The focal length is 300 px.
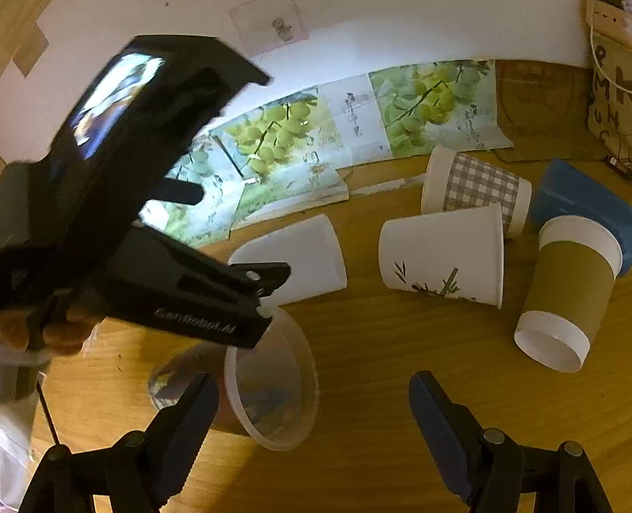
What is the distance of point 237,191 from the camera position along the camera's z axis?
418 mm

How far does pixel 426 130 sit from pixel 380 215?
0.155 metres

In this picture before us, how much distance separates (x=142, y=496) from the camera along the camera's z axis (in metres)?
0.044

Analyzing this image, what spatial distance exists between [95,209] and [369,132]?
342 mm

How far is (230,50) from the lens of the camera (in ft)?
0.254

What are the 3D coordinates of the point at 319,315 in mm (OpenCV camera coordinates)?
(3, 48, 241)

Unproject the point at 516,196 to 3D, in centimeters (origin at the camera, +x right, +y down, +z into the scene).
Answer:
(14.8, -4.9, 18.6)

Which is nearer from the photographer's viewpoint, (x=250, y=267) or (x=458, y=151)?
(x=250, y=267)

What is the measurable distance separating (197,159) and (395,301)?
12.87 inches

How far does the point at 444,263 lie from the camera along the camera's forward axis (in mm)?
174

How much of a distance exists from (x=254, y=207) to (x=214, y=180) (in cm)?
9.8

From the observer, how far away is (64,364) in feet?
1.149

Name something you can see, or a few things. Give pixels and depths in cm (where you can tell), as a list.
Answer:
- patterned cup (257, 390)
- brown-sleeved cup (567, 292): 12.6 cm
- gingham cup (477, 190): 19.9 cm
- bamboo-print cup (445, 255): 17.3 cm

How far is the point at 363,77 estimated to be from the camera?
29.9 cm

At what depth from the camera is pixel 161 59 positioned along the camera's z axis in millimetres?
76

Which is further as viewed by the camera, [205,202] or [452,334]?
[205,202]

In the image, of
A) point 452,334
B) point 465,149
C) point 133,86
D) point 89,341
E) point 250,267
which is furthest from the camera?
point 89,341

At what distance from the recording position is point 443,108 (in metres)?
0.317
